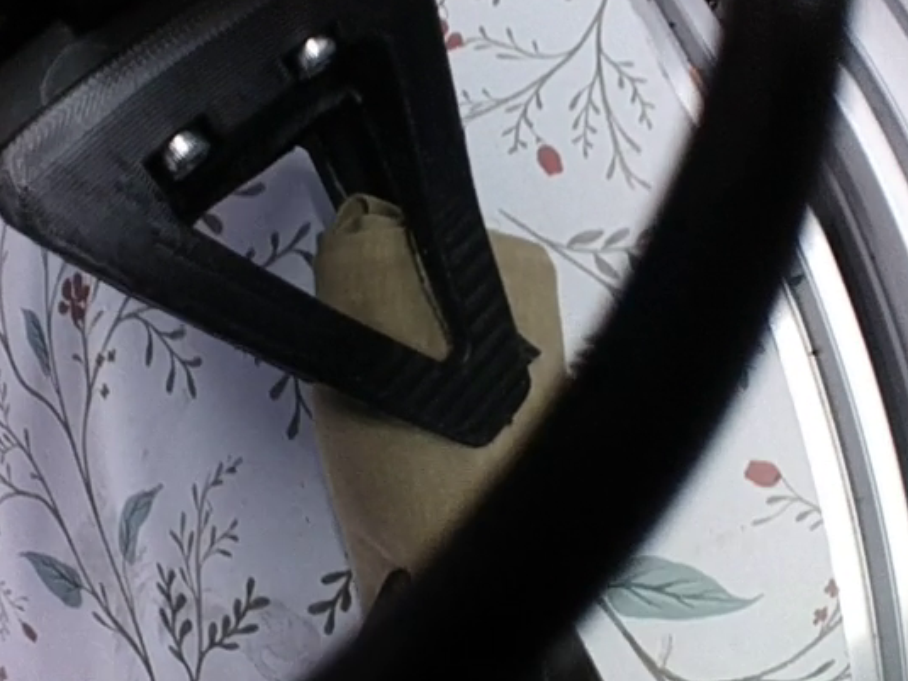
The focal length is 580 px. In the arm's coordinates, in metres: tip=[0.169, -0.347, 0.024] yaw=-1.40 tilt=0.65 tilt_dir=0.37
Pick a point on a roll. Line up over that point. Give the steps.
Roll: pixel (374, 472)
Where the gripper would land: (486, 561)
Gap right in the image ≈ -0.013 m
Gap up in the image ≈ 0.024 m
Image right, in the arm's axes = (cos(yaw), sin(yaw)) = (cos(-1.40), sin(-1.40)) = (0.170, -0.985)
Image up, in the arm's axes = (-sin(yaw), cos(yaw)) = (0.985, 0.170)
Move = gap right × image right + gap up × image up = -0.013 × (0.170, -0.985) + 0.024 × (0.985, 0.170) = (0.021, 0.017) m
New position = tip + move = (0.169, -0.347) + (0.021, 0.017) = (0.190, -0.330) m
Length of the move = √(0.021² + 0.017²) = 0.027 m
Lined up before moving (within 0.02 m)? 0.027 ≥ 0.02, so no
